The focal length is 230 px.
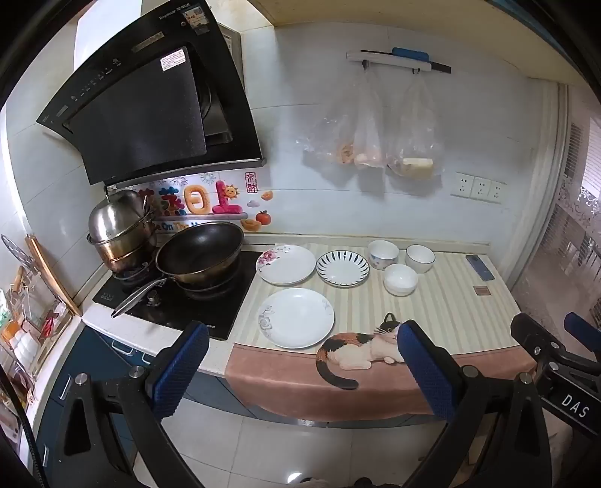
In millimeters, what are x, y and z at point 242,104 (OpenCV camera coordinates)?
(-166, -411, 518)

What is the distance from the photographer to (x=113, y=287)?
2.389ft

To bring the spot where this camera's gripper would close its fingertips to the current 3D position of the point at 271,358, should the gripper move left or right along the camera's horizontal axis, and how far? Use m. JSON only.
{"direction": "left", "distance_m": 0.079}

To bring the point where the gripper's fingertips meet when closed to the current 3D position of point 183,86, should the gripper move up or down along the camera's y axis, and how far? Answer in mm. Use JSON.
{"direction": "up", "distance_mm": 479}

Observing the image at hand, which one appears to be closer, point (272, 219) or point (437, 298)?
point (437, 298)

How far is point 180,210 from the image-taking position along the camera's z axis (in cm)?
91.3

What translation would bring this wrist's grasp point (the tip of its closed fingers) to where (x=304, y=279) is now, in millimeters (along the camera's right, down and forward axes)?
(5, 51, 641)

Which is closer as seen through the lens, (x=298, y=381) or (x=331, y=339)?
(x=298, y=381)

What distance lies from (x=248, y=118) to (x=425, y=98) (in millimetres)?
527

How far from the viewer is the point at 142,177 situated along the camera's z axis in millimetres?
712

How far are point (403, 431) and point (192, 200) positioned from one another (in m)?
1.549

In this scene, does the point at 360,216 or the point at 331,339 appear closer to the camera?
the point at 331,339

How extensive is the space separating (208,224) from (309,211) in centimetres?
38.9

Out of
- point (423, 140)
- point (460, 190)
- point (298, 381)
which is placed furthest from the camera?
point (460, 190)

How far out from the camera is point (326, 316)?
632 mm

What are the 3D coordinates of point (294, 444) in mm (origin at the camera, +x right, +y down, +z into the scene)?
(-46, 973, 881)

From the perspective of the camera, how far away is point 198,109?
467mm

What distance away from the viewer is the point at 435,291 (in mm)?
685

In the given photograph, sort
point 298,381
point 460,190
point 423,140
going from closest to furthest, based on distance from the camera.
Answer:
point 298,381 → point 423,140 → point 460,190

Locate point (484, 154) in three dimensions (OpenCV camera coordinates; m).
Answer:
(0.683, -0.377, 0.608)

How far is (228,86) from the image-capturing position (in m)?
0.470

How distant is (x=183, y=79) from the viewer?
0.414 metres

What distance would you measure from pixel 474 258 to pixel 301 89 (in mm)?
958

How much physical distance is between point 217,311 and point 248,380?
0.813 feet

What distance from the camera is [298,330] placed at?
606 mm

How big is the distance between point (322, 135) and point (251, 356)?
648 millimetres

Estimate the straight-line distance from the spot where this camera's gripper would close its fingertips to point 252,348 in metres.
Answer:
0.489
